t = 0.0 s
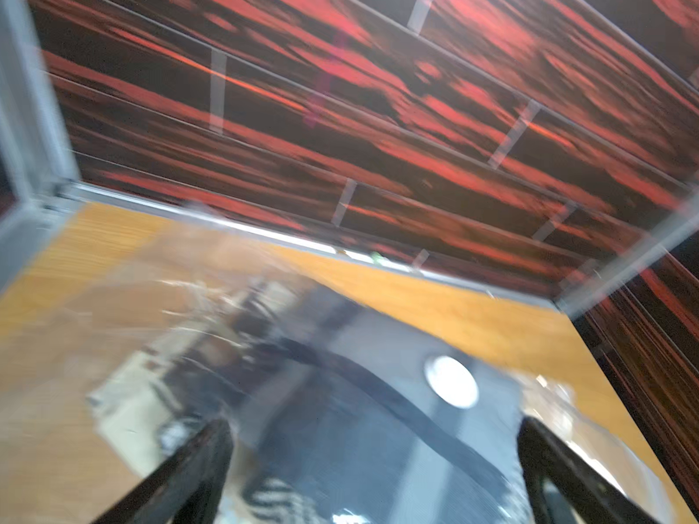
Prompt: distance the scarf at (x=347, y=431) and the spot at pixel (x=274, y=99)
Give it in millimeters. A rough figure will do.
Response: 406 millimeters

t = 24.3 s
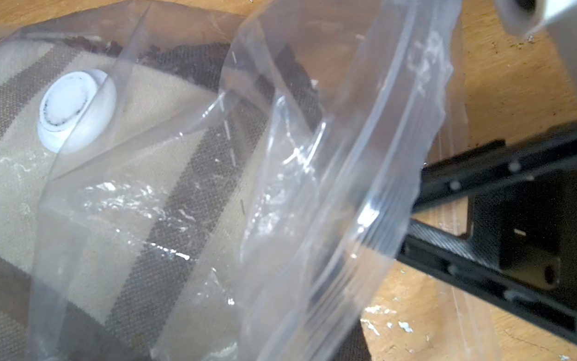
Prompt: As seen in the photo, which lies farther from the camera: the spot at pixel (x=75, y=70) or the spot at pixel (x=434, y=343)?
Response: The spot at pixel (x=434, y=343)

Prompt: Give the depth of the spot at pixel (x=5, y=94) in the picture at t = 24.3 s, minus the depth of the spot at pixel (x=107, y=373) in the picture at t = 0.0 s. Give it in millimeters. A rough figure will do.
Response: -164 millimeters

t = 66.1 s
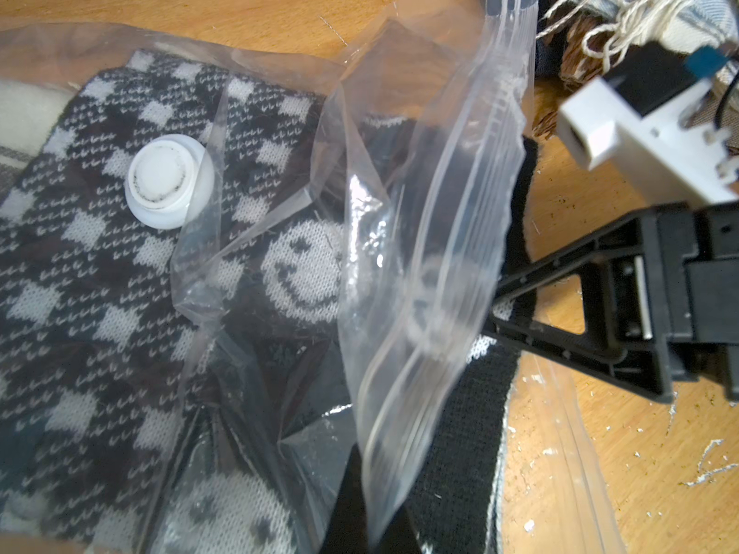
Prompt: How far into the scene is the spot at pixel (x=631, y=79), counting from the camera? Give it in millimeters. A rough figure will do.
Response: 149 millimeters

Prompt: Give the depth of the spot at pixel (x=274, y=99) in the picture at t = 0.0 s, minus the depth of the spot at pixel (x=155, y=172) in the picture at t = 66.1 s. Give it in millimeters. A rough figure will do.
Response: 222 millimeters

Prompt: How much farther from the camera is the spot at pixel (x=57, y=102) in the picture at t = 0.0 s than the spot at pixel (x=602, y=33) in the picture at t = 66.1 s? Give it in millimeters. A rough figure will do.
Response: 133 millimeters

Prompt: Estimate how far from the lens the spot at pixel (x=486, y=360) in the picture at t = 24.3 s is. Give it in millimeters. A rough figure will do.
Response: 248 millimeters

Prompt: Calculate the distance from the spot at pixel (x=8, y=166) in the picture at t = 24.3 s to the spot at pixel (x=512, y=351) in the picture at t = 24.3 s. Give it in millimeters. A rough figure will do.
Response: 364 millimeters

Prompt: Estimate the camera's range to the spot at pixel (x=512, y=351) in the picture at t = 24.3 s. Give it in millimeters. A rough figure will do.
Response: 251 millimeters

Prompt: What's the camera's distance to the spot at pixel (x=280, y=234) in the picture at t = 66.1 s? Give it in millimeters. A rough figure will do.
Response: 205 millimeters

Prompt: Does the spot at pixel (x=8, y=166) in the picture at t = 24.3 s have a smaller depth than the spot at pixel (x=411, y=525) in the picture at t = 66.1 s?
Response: No

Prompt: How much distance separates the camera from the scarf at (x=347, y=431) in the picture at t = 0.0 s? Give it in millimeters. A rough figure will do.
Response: 256 millimeters

